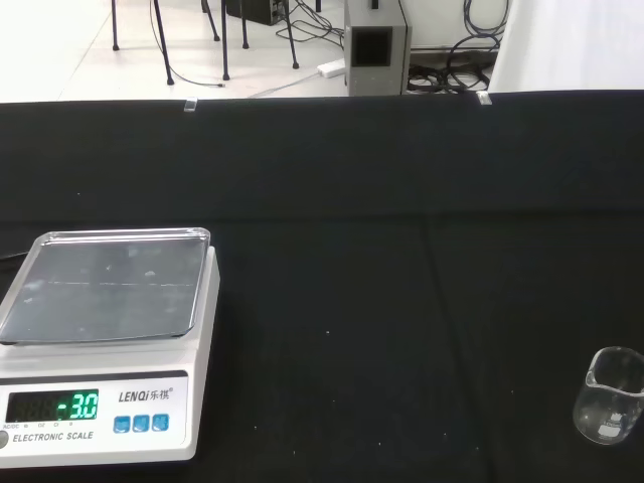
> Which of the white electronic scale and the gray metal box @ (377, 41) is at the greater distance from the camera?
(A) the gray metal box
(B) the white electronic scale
A
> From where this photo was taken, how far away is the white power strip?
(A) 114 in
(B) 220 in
A
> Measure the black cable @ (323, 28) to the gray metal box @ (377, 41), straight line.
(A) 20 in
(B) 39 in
B
